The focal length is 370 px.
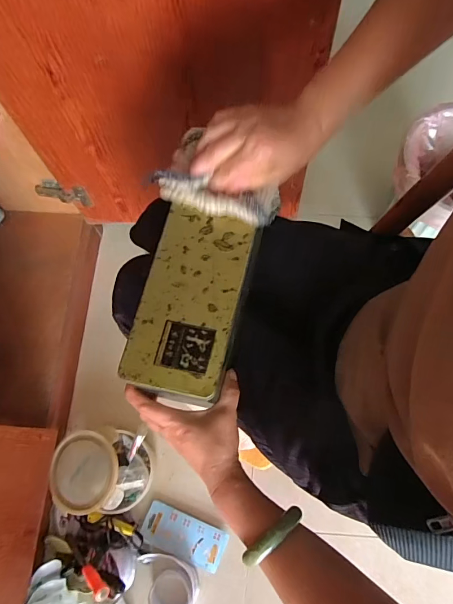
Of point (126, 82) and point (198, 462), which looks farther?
point (126, 82)

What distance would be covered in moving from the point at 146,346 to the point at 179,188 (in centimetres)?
16.9

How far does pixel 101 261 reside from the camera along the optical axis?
0.993m

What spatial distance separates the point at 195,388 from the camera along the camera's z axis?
0.331 m

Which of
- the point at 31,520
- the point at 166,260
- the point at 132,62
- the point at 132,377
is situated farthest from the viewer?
the point at 31,520

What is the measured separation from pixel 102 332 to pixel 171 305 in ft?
2.064

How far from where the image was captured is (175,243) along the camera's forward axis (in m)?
0.395

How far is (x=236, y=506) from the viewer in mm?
318

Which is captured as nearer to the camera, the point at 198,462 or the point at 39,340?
the point at 198,462

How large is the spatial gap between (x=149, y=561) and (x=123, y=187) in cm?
77.9

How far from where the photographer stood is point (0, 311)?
0.891 meters

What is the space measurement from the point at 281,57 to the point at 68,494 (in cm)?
84.9

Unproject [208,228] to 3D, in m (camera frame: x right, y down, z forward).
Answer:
(-0.018, -0.071, 0.401)

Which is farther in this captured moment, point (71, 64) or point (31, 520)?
point (31, 520)

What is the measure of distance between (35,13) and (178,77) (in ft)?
0.616

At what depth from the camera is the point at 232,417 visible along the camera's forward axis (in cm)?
35.9

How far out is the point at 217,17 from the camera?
53.4 centimetres

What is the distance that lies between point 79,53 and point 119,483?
2.471 ft

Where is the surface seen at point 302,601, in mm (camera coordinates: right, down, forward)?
(61, 242, 260)

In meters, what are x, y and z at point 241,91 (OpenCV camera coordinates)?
(0.027, -0.321, 0.632)

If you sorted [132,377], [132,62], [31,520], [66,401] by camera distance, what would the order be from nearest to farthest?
[132,377] → [132,62] → [31,520] → [66,401]

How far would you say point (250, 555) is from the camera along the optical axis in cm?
29.3

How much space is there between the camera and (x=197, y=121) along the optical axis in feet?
2.250
